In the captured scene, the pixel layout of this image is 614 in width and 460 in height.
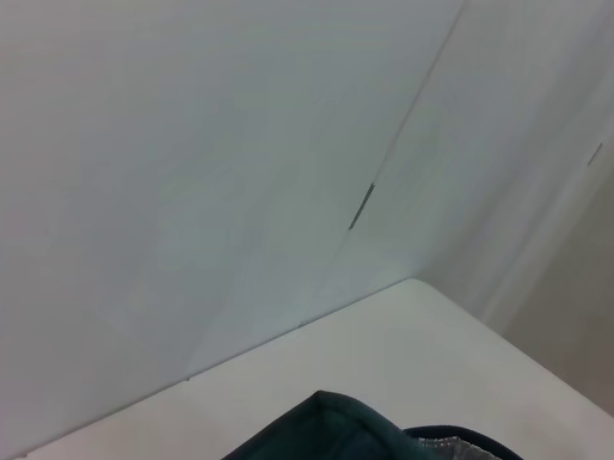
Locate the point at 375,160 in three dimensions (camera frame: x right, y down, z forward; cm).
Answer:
(5.2, -5.2, 54.7)

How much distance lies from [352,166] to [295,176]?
0.07 metres

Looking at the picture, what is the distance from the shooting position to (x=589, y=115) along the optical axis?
1026 mm

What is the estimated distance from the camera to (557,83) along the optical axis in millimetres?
800

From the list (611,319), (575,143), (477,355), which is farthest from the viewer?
(611,319)

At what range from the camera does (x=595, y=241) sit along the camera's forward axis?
1637mm

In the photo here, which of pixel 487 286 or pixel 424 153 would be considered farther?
pixel 487 286

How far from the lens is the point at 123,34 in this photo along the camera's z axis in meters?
0.29

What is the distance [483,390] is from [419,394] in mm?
82

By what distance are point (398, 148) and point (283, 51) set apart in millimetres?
214

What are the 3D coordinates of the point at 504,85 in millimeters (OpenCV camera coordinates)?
(181, -133, 668)

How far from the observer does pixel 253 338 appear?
1.892 ft

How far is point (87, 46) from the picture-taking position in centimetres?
27.7

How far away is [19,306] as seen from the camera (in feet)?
1.10

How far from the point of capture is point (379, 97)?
1.603ft

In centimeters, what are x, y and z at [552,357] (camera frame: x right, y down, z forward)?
(58.4, 30.4, 175.5)

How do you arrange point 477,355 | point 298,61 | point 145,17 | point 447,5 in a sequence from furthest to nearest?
point 477,355 → point 447,5 → point 298,61 → point 145,17

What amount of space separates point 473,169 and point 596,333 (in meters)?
1.09

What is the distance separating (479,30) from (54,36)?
1.217 feet

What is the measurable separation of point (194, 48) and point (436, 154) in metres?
0.36

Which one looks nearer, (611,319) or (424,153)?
(424,153)

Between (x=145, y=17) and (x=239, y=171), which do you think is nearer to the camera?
(x=145, y=17)

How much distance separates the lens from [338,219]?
1.838 ft
